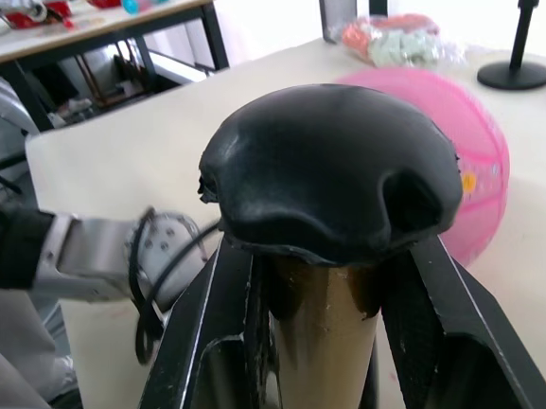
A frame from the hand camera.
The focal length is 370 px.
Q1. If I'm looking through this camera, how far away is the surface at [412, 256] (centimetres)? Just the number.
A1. 6.9

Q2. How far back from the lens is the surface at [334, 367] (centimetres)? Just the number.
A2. 8.8

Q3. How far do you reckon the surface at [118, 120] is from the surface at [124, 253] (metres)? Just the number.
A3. 0.513

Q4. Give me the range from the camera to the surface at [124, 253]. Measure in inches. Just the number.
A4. 10.6

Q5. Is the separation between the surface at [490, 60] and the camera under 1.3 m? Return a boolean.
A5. True

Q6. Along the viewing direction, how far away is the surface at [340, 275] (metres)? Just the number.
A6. 0.068

